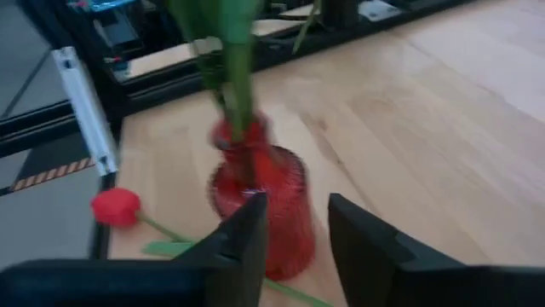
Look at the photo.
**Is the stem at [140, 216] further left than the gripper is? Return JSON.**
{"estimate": true}

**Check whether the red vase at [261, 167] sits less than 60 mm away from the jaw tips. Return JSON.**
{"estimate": true}

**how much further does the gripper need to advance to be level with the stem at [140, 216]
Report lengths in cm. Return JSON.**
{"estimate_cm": 12}

